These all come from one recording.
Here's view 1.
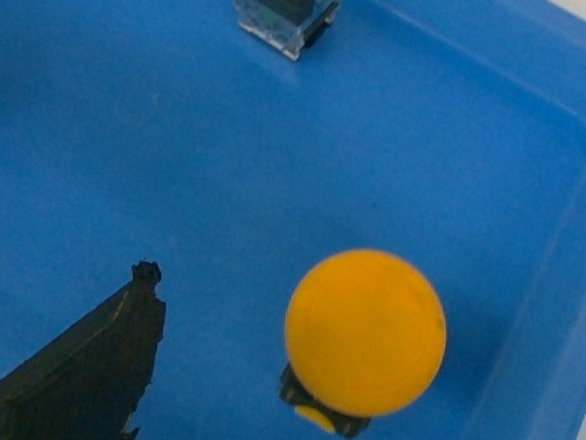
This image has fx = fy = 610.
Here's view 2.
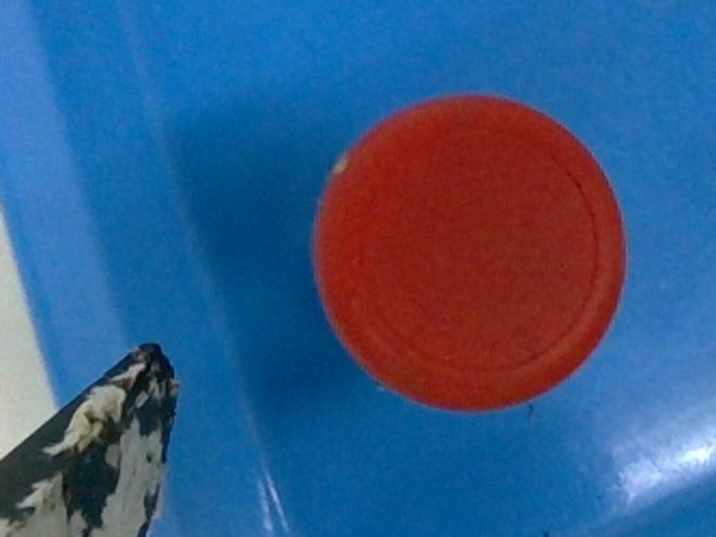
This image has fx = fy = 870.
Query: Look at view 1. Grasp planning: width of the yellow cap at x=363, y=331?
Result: Something like 3.7 cm.
